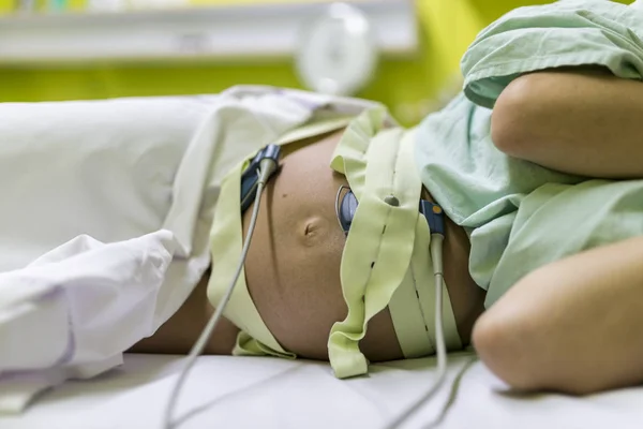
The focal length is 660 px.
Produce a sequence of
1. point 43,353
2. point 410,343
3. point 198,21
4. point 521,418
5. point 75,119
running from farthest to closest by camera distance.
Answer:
point 198,21, point 75,119, point 410,343, point 43,353, point 521,418

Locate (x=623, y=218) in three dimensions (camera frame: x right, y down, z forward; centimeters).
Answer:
(23, 0, 51)

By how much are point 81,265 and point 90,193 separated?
0.61 feet

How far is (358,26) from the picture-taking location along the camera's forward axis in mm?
1714

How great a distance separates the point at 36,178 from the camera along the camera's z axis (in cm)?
70

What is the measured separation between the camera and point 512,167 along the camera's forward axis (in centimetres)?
59

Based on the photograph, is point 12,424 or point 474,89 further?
point 474,89

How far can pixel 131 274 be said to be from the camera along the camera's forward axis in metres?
0.57

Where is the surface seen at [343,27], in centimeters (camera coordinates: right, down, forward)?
(6, -49, 173)

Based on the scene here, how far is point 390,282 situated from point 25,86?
75.3 inches

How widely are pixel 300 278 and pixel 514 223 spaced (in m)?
0.20

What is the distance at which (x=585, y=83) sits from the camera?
0.52m

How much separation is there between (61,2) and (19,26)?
16 centimetres

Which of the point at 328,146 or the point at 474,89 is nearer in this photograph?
the point at 474,89

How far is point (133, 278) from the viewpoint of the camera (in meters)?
0.58

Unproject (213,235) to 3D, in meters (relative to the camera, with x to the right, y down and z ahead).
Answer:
(-0.12, 0.02, 0.71)

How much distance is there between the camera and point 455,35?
5.63ft

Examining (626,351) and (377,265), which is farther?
(377,265)

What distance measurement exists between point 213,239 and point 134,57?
4.62 ft

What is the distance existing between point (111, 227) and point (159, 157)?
0.32 feet

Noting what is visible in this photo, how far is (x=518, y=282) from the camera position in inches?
19.5

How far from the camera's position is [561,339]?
1.46ft

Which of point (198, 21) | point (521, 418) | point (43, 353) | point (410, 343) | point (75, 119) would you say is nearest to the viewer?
point (521, 418)
